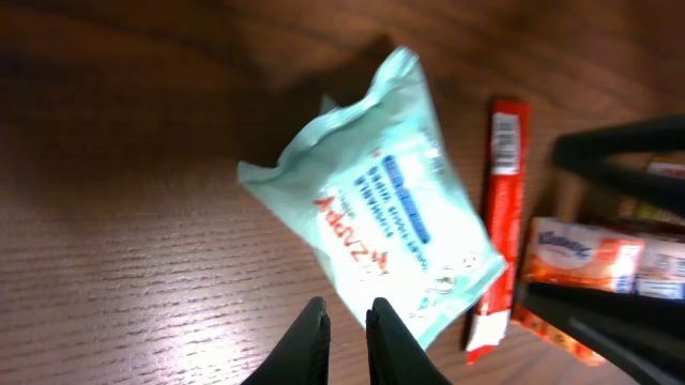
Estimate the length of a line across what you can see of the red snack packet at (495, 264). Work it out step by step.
Physical span: about 15.4 cm
Endpoints: (486, 353), (514, 102)
Apparent span = sqrt((514 - 486)^2 + (353 - 102)^2) = 253 px
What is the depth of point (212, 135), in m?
0.126
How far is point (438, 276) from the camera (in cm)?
15.7
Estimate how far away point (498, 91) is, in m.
0.189
